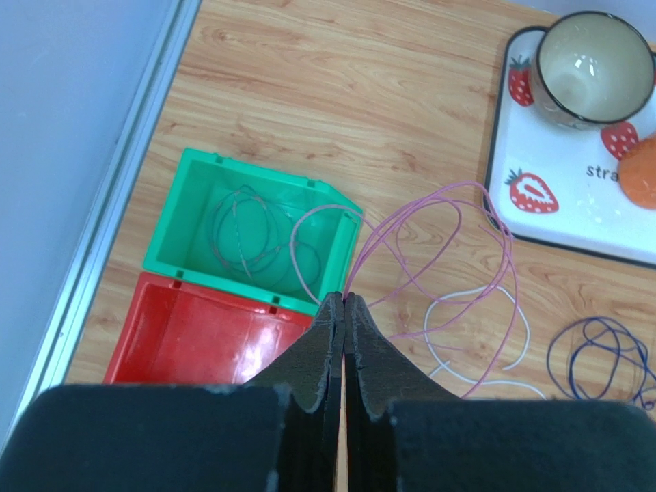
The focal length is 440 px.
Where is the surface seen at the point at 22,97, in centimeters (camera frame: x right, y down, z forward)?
(-26.3, -12.8, 39.2)

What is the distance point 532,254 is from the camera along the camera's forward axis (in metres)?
0.491

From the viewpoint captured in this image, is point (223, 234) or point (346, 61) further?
point (346, 61)

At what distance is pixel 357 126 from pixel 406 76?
0.286 ft

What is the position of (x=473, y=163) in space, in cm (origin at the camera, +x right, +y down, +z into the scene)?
(16.9, -9.6, 50.8)

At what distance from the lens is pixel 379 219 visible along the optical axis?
1.626 feet

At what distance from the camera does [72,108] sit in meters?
0.456

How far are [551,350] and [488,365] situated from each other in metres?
0.074

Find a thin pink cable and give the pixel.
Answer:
(463, 186)

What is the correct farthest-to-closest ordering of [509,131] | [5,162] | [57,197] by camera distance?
[509,131] → [57,197] → [5,162]

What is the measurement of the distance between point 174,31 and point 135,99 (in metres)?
0.099

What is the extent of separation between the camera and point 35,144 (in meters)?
0.420

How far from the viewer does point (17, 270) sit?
0.442 m

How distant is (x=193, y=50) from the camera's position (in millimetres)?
526

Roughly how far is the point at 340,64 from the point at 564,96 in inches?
10.48

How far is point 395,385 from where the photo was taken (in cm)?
7.7

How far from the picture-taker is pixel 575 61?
492 millimetres

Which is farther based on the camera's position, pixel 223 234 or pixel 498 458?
pixel 223 234
